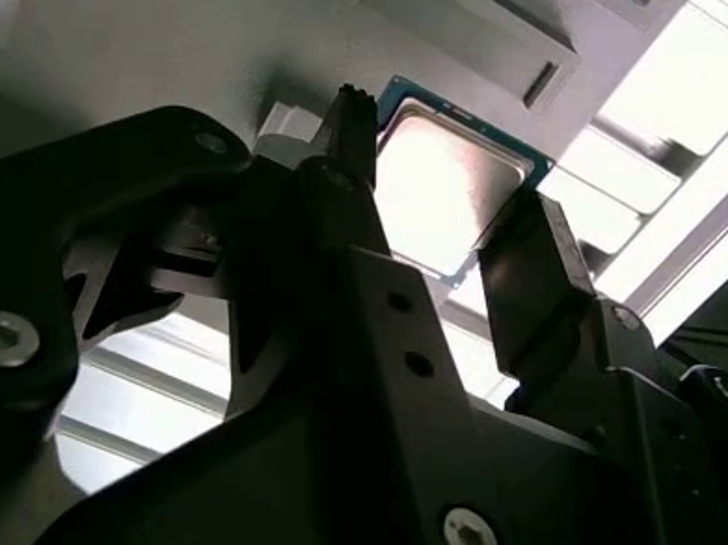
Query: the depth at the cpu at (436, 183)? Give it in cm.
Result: 15.9 centimetres
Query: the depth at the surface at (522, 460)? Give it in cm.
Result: 8.5 centimetres
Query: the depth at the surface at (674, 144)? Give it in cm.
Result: 20.5 centimetres
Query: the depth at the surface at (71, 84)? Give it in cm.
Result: 19.4 centimetres
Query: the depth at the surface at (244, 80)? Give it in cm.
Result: 19.1 centimetres
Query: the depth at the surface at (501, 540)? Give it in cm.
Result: 6.8 centimetres
